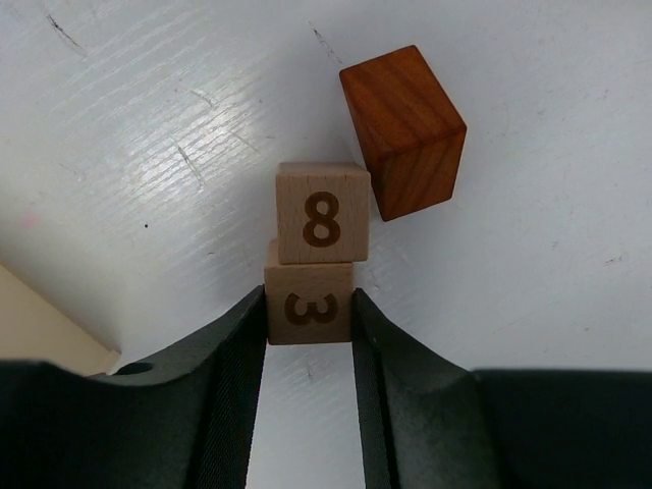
### camera to the spot at (362, 51) distance pls
a: 1.7 in
b: 5.5 in
c: 3.1 in
d: 1.0 in
b: 5.5 in

### What's the camera's distance to the spot at (281, 251)?
a: 2.5 in
b: 0.6 in
c: 1.3 in
d: 5.1 in
d: 5.1 in

### In three-dimensional space, how far apart are the orange-brown block at pixel (401, 127) and the spot at (281, 251)?
a: 3.6 in
b: 2.1 in
b: 2.1 in

### Which sits further from the lens, the spot at (240, 33) or the spot at (455, 221)?
a: the spot at (240, 33)
b: the spot at (455, 221)
b: the spot at (455, 221)

### Can you see whether the orange-brown block at pixel (401, 127) or the spot at (176, 318) is farther from the camera?
a: the orange-brown block at pixel (401, 127)
b: the spot at (176, 318)
b: the spot at (176, 318)

### Depth estimate for the spot at (280, 239), please.
a: 10.7 in
b: 2.4 in
c: 22.7 in
d: 5.0 in
d: 5.0 in

### Any idea how far the spot at (362, 51) is from the spot at (176, 318)?
a: 1.9 in
b: 3.0 in
c: 4.9 in
d: 8.0 in
c: 4.9 in

